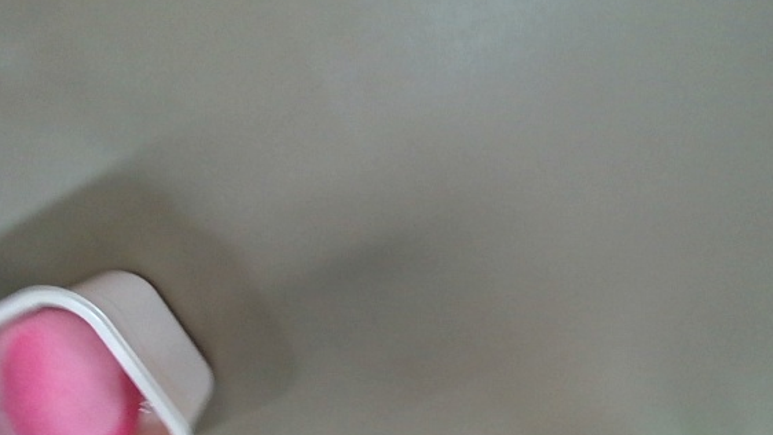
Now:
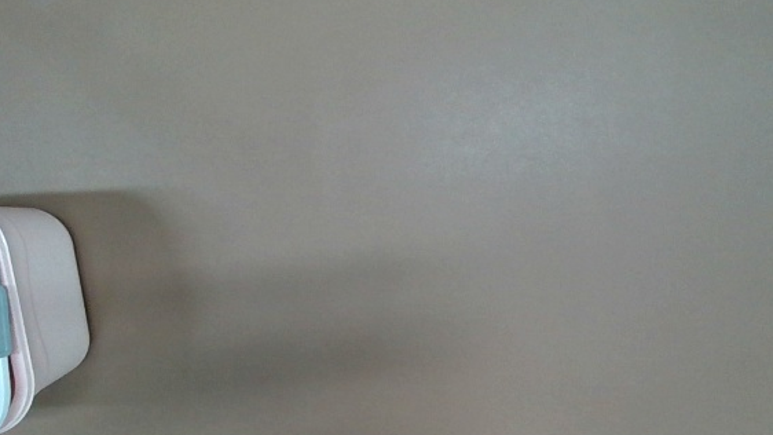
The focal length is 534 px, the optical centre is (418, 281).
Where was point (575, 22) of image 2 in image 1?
out of view
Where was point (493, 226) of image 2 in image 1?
[538, 108]
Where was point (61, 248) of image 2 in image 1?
[148, 298]
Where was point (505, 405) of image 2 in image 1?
[613, 279]
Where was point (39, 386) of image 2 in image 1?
[190, 423]
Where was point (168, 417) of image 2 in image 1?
[305, 407]
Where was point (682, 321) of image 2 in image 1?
out of view
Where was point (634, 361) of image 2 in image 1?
[733, 186]
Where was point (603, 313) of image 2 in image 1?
[684, 150]
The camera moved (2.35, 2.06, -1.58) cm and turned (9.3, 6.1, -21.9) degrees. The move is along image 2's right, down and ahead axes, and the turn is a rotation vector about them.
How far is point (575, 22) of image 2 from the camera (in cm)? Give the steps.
Same point in image 1: out of view, so can't triangulate
Depth by eye ≈ 56.0 cm
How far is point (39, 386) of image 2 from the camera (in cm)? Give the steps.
Same point in image 1: (190, 423)
Lens distortion: small
Corrected for the turn = (190, 423) rotated by (-9.3, -6.1, 21.9) degrees = (49, 410)
Parallax in y = 410 - 386 = 24 px
Pixels from centre = 410 - 281 = 129 px
Depth = (focal length × move down - pixels from centre × move ahead) / parallax = (534 × 2.06 - 129 × (-1.58)) / 24 = (1100.04 - (-203.82)) / 24 = 1303.86 / 24 = 54.3 cm
